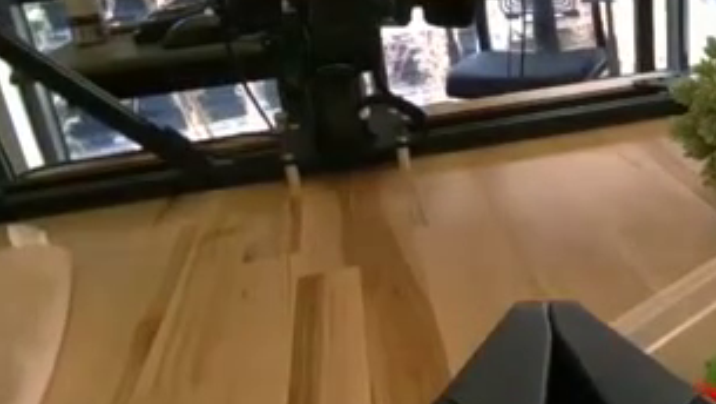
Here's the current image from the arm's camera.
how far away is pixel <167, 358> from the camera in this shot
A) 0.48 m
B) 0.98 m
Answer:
A
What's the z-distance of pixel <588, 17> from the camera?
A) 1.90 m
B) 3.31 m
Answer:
B
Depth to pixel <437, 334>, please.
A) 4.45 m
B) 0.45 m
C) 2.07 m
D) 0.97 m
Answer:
B
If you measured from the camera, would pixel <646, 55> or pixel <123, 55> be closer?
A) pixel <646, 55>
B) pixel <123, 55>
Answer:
B
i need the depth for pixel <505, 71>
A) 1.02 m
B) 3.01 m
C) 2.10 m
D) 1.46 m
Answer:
B
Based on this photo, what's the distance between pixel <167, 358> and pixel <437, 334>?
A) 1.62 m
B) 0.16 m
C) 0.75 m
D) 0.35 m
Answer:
B
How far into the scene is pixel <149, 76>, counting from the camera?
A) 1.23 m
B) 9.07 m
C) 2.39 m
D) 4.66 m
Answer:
A
